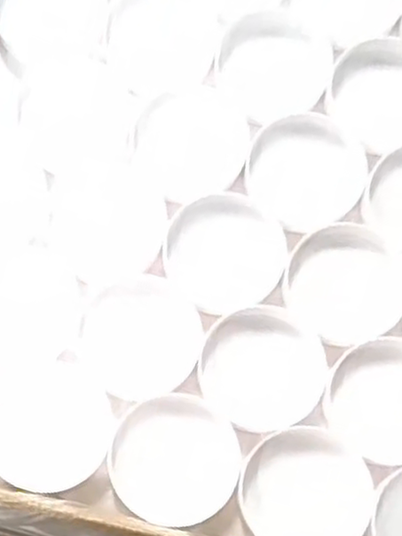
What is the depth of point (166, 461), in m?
0.418
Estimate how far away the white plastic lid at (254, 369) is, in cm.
44.4
